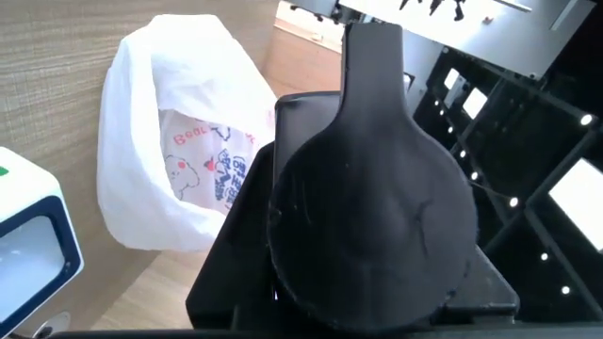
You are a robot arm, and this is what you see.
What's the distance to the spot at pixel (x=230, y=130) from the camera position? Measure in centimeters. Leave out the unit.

42.4

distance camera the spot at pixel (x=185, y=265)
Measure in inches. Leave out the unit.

23.4

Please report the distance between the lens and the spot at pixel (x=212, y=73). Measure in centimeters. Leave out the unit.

33.5

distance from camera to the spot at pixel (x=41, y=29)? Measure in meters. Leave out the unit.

0.221

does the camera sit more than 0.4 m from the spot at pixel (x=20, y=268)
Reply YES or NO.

NO

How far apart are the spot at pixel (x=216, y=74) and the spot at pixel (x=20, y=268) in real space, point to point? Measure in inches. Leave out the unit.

9.3

